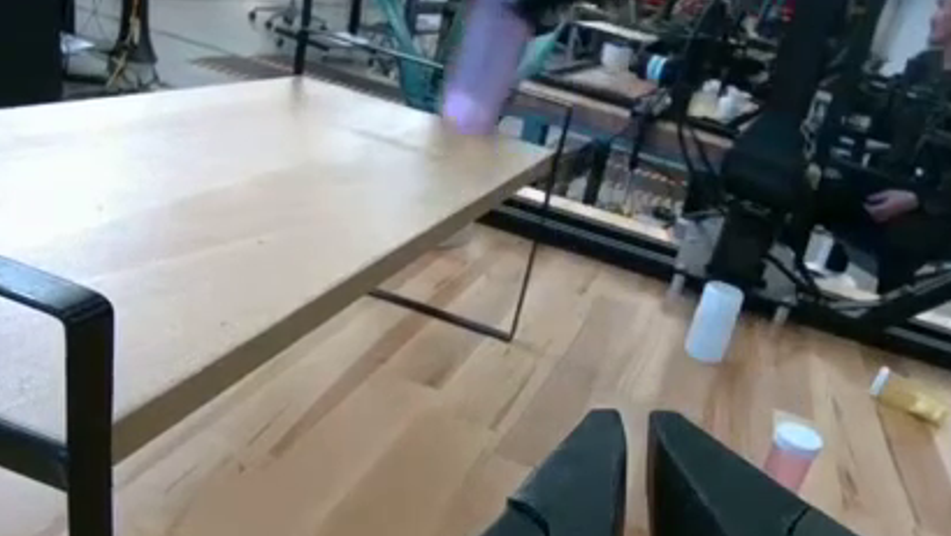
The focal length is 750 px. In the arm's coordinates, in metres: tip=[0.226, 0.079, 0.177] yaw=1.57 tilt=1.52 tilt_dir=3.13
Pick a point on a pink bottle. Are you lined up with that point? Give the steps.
Pink bottle: at (796, 439)
Where the gripper would land if lowered vertically: below the picture
Offset right in the picture ≈ 0.142 m
Offset up in the picture ≈ 0.256 m
Picture right, in the arm's axes = (cos(yaw), sin(yaw)) = (cos(1.57), sin(1.57)) = (0.001, 1.000)
Picture up, in the arm's axes = (-sin(yaw), cos(yaw)) = (-1.000, 0.001)
Move = offset right · picture right + offset up · picture up = 0.142 · (0.001, 1.000) + 0.256 · (-1.000, 0.001) = (-0.256, 0.142) m
Goal = tip + move = (0.226, 0.079) + (-0.256, 0.142) = (-0.030, 0.221) m
Length of the move = √((-0.256)² + 0.142²) = 0.293 m
Lined up (within 0.02 m)? 0.293 ≥ 0.02, so no
